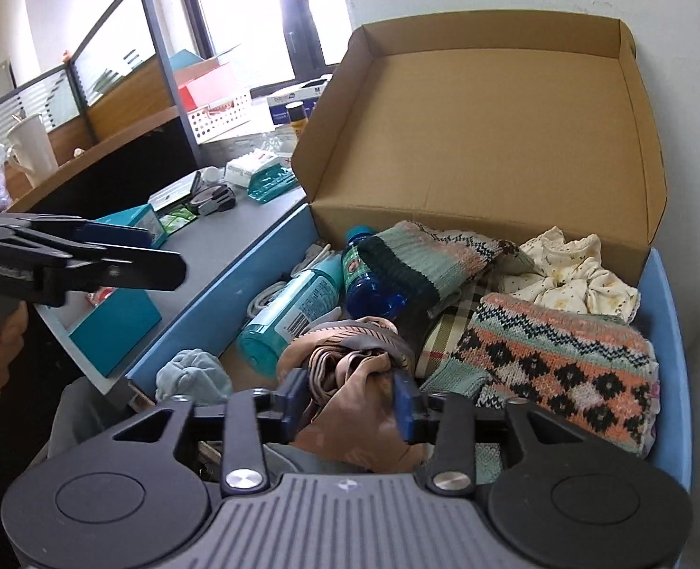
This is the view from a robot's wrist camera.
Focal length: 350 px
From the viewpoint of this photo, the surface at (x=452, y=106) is 13 in away.
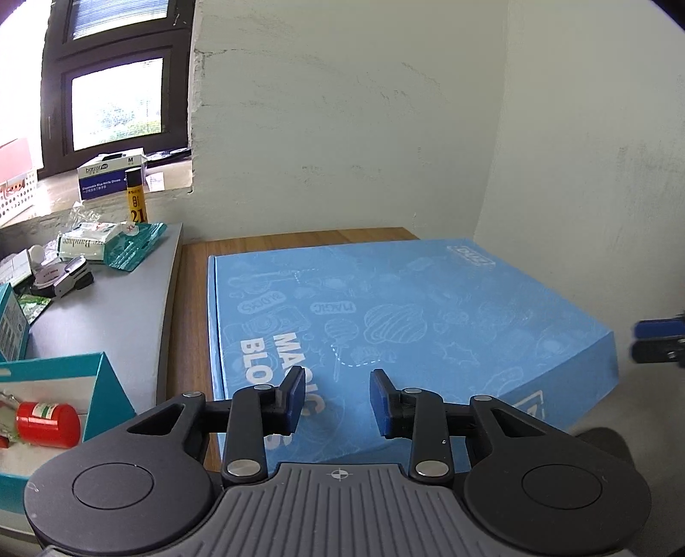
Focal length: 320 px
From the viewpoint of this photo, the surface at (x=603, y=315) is 16 in away.
